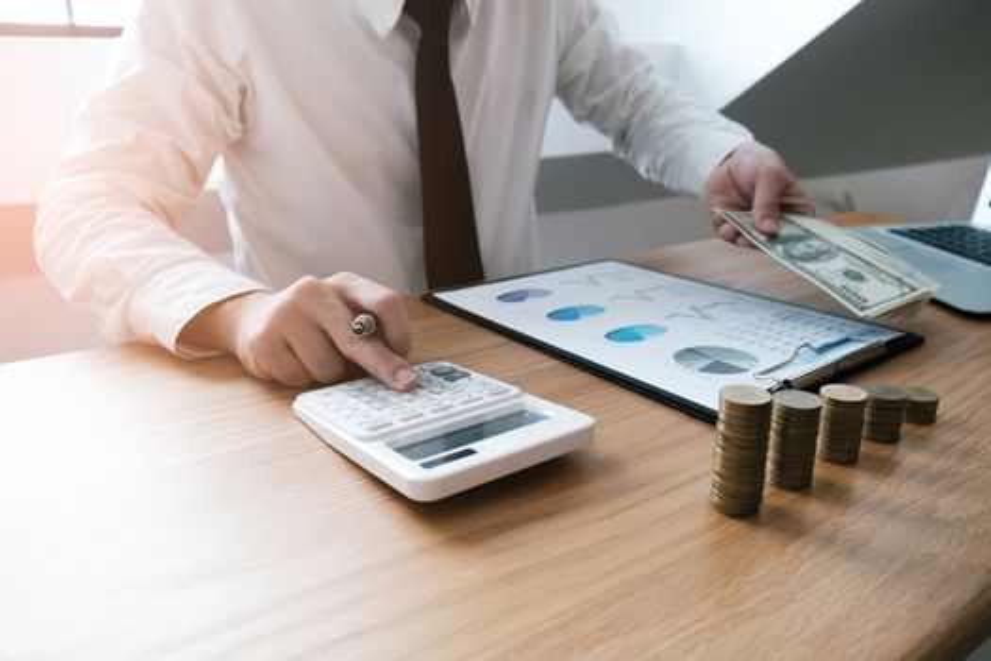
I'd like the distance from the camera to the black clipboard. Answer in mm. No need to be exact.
663 millimetres
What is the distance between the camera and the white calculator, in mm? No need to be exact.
585 millimetres
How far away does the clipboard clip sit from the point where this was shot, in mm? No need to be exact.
668 millimetres
